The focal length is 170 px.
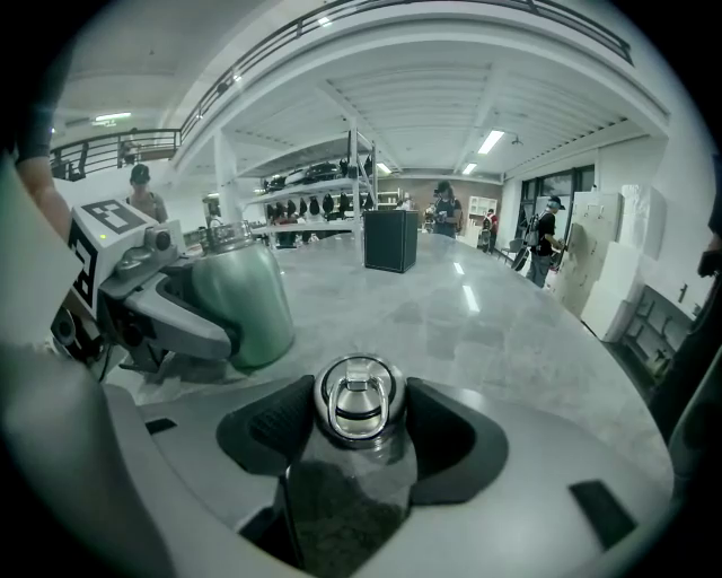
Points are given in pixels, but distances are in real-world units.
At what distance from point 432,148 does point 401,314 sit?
5.084 m

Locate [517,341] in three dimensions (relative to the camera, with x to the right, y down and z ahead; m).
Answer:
(0.167, 0.051, 0.142)

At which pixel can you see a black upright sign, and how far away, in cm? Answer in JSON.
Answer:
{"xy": [390, 239], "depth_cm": 30.8}

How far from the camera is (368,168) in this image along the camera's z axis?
5.741 ft

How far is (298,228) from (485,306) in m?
1.937

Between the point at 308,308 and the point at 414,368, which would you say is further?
the point at 308,308

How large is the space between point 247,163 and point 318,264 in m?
5.387

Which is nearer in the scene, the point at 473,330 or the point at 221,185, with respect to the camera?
the point at 473,330

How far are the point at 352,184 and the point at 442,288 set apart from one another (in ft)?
4.822

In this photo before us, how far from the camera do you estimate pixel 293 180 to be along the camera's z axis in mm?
1590

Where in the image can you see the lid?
(359, 397)

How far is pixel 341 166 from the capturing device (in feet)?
5.788

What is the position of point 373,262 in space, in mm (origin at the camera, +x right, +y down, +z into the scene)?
(25, -65, 347)

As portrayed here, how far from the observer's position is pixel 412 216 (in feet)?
1.029

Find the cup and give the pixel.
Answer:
(237, 305)

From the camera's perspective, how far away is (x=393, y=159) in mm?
4264

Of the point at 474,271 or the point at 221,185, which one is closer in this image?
the point at 474,271

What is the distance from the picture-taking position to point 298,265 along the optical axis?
0.426 m

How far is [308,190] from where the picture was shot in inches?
63.43

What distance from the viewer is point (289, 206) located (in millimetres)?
2353
